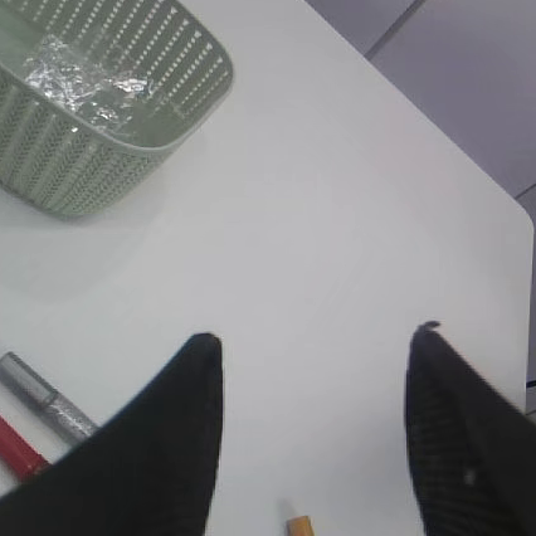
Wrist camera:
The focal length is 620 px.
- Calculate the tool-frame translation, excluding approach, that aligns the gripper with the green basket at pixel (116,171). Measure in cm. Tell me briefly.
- Move 10.6cm left and 2.7cm down.
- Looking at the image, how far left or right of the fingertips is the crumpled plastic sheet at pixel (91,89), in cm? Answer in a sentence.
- Measured left/right from the fingertips, the crumpled plastic sheet at pixel (91,89) sits 14.9cm left.
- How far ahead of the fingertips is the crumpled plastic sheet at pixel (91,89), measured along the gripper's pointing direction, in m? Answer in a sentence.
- Looking down the gripper's axis, the fingertips are behind the crumpled plastic sheet at pixel (91,89) by 0.322m.
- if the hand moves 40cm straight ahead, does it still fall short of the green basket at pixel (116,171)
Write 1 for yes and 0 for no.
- 0
